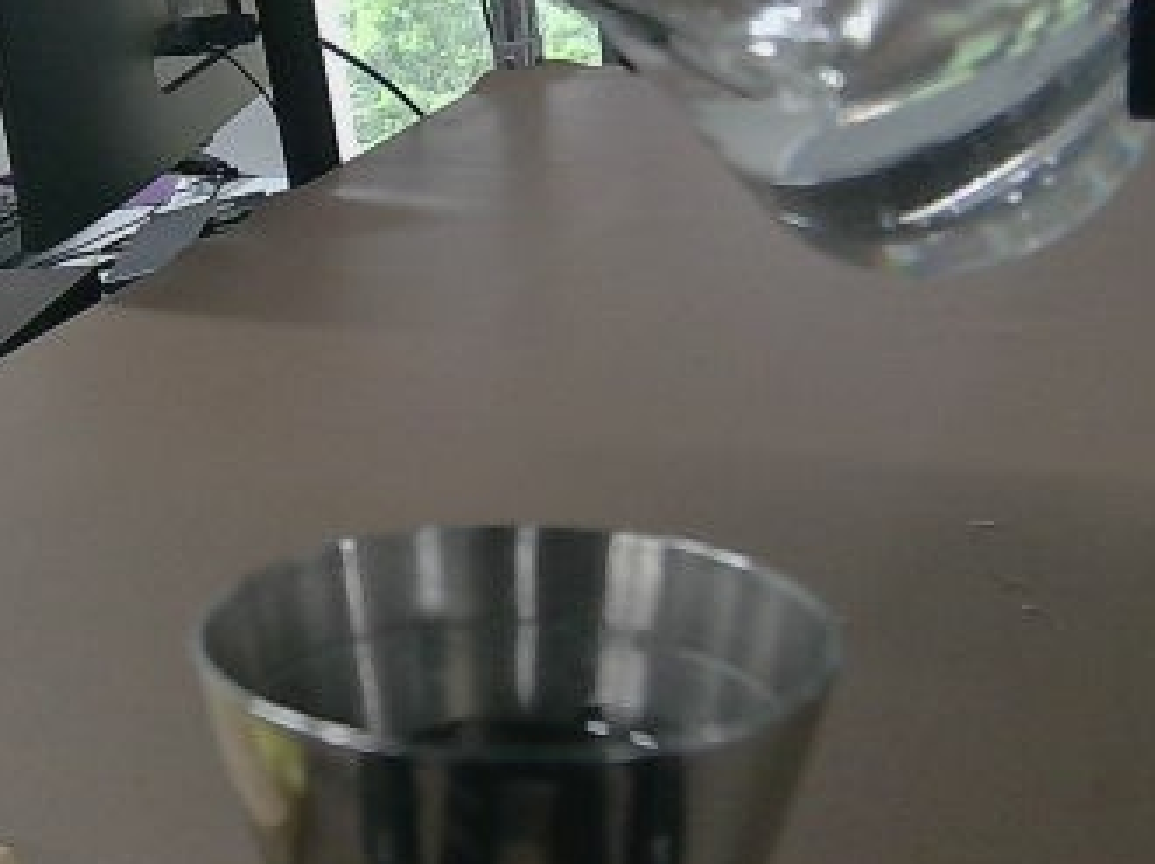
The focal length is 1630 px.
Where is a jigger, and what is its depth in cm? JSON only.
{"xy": [519, 760], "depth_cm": 9.5}
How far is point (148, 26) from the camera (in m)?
1.07
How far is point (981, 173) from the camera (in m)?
0.14
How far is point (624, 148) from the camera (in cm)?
109.9
